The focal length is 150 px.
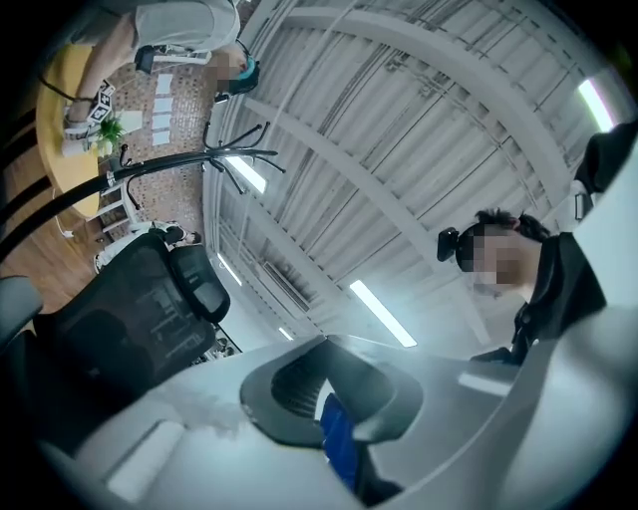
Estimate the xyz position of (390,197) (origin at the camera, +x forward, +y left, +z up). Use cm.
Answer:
(139.3, -69.2, 60.4)

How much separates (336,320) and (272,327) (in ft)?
6.002

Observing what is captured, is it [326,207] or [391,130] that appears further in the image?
[326,207]

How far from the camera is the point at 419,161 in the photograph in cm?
120.7

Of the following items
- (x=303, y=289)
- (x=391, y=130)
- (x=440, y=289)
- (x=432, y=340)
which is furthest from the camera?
(x=303, y=289)

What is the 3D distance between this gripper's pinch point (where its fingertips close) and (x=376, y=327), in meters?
2.787

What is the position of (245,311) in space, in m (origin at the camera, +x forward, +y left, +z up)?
(3.592, 2.011, -1.435)

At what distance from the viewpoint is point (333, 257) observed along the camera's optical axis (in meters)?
2.344

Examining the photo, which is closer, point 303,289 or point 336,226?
point 336,226

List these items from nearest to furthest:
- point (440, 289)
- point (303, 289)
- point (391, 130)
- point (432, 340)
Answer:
point (391, 130)
point (440, 289)
point (432, 340)
point (303, 289)

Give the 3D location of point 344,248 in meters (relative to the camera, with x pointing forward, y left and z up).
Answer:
(2.161, -0.324, 0.124)

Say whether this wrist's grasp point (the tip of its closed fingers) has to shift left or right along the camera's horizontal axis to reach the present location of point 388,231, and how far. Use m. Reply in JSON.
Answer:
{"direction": "right", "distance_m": 0.793}

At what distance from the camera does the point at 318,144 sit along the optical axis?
1.495 m

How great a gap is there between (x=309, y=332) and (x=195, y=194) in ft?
13.530

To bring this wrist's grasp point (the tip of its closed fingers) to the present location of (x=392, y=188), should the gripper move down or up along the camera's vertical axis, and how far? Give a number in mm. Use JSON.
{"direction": "up", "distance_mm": 804}

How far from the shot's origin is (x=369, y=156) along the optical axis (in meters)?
1.438

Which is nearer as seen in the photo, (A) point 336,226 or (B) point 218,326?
(A) point 336,226

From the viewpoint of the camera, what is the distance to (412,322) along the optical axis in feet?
6.783

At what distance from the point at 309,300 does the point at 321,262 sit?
1071mm

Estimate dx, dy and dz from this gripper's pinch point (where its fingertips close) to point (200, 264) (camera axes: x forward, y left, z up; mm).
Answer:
(388, 485, 24)

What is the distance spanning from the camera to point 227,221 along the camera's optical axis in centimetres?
326.4

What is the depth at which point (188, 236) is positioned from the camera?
288.4 cm

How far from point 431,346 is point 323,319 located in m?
2.200

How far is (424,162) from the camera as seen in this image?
1186mm

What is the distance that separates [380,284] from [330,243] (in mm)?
957

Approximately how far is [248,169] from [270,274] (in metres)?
1.941

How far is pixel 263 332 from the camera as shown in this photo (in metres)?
3.559
